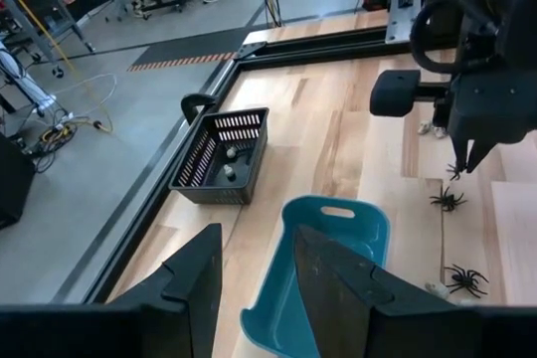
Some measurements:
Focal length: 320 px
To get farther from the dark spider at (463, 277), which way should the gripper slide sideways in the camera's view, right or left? Left
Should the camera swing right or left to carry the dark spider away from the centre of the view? Left
